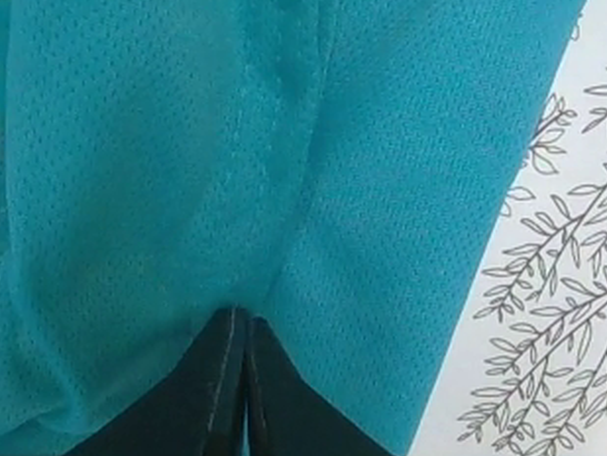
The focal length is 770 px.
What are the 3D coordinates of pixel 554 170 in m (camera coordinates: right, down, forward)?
(0.052, -0.012, 0.164)

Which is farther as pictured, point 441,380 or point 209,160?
point 441,380

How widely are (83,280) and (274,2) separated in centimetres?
5.7

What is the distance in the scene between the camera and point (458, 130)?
0.148m

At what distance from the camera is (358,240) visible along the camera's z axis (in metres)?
0.147

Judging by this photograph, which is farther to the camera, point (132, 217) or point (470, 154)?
point (470, 154)

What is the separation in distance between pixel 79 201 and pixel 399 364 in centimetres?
7.1

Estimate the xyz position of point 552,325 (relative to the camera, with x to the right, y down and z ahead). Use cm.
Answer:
(5.4, 2.1, 17.1)

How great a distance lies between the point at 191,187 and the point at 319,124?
0.089 feet

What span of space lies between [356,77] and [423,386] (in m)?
0.062

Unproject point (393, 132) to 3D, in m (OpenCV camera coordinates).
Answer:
(0.017, -0.018, 0.145)

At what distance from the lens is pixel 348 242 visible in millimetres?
147

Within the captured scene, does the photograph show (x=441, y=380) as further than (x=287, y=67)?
Yes

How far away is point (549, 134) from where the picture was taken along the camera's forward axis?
0.534 ft

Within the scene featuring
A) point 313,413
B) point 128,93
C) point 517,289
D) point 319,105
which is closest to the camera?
point 313,413

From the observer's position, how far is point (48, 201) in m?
0.118

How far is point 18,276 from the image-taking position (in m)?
0.120

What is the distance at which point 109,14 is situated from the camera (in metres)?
0.115

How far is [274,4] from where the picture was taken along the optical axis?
13.1 centimetres

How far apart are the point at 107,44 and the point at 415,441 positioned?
10.6 centimetres

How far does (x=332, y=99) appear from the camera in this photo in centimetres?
14.2

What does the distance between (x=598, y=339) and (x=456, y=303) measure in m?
0.041

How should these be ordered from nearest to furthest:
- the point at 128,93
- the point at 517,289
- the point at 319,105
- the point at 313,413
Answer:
the point at 313,413
the point at 128,93
the point at 319,105
the point at 517,289
